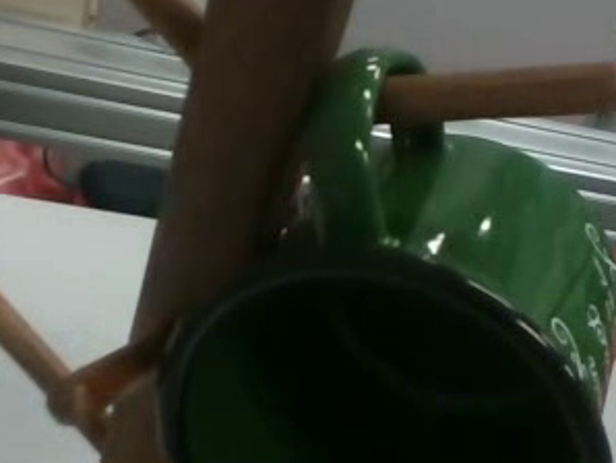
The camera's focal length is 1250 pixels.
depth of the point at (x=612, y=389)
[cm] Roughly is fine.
approx. 63 cm
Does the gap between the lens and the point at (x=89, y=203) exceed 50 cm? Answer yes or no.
yes
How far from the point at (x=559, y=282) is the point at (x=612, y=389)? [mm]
approx. 402 mm
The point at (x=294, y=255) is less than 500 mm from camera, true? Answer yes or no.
yes
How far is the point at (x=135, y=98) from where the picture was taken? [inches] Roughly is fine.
approx. 31 in
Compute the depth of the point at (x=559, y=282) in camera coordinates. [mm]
approx. 245 mm
